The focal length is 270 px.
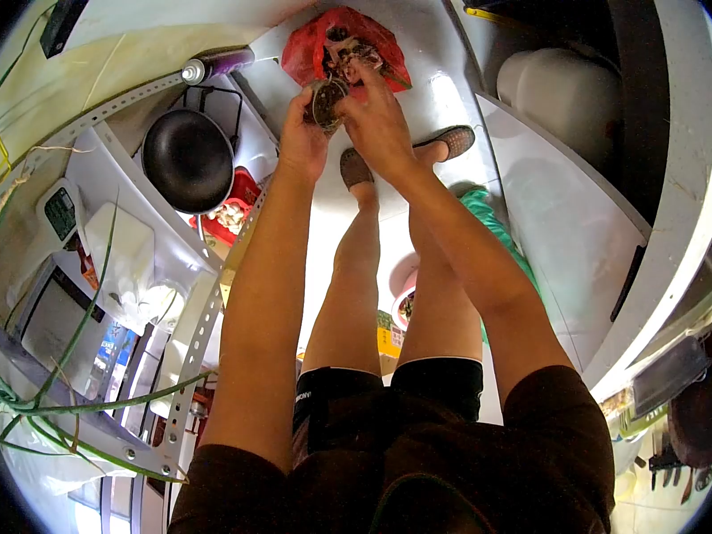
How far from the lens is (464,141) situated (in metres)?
0.734

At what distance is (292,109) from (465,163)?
723 mm

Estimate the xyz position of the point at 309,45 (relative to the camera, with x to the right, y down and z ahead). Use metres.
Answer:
(-0.115, -0.510, 0.474)

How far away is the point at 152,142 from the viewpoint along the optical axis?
1.871 ft

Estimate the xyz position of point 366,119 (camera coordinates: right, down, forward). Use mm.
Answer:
(11, -178, 299)

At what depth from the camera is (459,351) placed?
467mm

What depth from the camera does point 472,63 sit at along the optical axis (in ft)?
1.890

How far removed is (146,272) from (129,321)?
0.181 metres

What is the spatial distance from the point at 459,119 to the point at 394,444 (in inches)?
34.85

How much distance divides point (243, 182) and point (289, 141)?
51.0cm

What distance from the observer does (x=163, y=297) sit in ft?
1.466

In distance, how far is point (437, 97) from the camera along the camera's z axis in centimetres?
68.4

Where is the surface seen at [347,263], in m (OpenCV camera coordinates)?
(-0.020, -0.008, 0.632)

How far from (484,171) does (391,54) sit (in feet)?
1.699

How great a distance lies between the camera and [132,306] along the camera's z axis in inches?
17.34

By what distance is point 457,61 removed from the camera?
589mm

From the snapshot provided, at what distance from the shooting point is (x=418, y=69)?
2.075 feet
